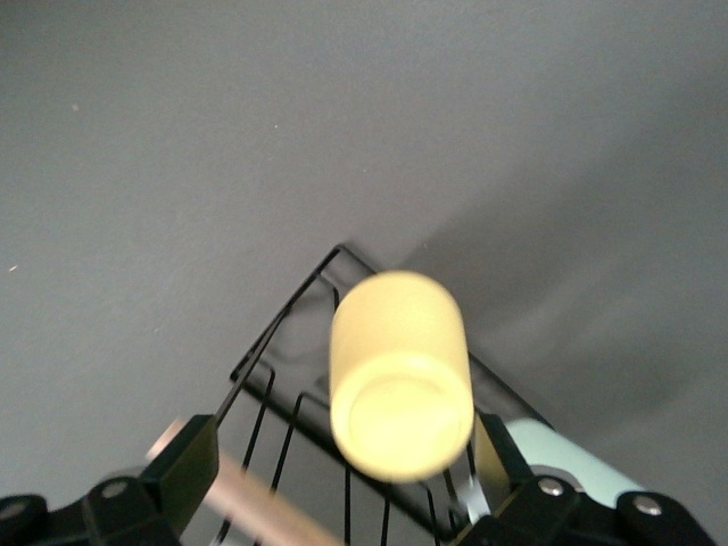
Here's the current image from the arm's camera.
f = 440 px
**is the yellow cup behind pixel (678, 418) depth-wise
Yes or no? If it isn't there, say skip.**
no

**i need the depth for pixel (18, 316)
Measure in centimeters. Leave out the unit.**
32.9

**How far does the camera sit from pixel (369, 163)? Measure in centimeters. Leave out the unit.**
30.2

